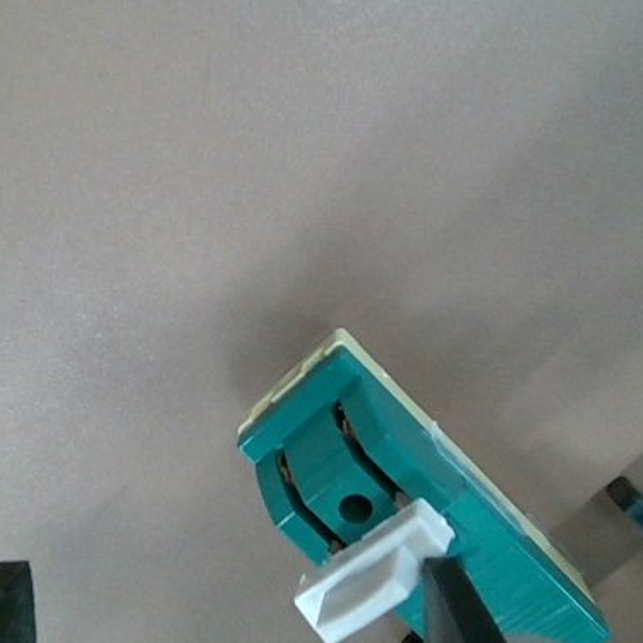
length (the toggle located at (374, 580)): 1.7 inches
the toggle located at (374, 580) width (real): 0.7 inches
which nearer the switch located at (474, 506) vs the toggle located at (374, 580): the toggle
